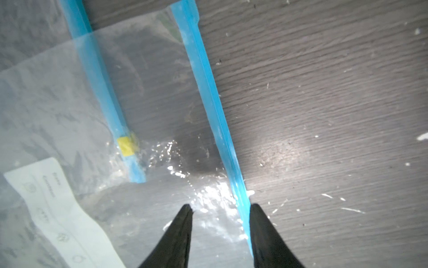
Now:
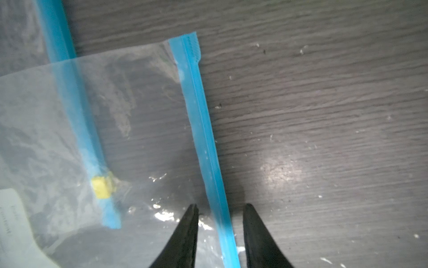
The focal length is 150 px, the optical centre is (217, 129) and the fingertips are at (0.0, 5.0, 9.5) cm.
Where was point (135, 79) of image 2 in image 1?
[145, 46]
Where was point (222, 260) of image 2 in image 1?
[234, 202]
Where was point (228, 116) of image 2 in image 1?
[228, 70]
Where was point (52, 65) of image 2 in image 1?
[74, 42]
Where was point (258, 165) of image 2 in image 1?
[258, 113]
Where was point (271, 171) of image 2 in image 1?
[270, 117]
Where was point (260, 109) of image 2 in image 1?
[256, 61]
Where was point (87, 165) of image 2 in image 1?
[112, 129]
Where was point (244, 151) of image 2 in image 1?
[245, 101]
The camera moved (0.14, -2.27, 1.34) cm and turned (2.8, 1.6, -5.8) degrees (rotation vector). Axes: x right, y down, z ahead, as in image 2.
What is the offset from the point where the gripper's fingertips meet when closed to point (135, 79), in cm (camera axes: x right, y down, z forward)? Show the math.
In image 1: (145, 46)
Lens distortion: small, but non-square pixels can throw off triangulation
Depth: about 7.9 cm
Right of the camera: about -4.4 cm
Down from the camera: about -2.5 cm
From the fingertips = (right, down, depth) - fingertips = (-4.4, -2.5, 7.9) - (0.0, 5.0, 9.5) = (-4.4, -7.5, -1.6) cm
Would the fingertips close on that exact spot? no
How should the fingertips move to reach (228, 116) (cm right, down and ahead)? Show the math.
In image 1: (228, 70)
Lens distortion: small, but non-square pixels can throw off triangulation
Depth: about 8.4 cm
Right of the camera = (x - centre x) * depth / focal length = (228 - 217) * 8.4 / 150 = 0.6 cm
Down from the camera = (y - centre y) * depth / focal length = (116 - 129) * 8.4 / 150 = -0.7 cm
From the fingertips = (right, down, depth) - fingertips = (0.6, -0.7, 8.4) - (0.0, 5.0, 9.5) = (0.6, -5.7, -1.1) cm
Would the fingertips close on that exact spot? no
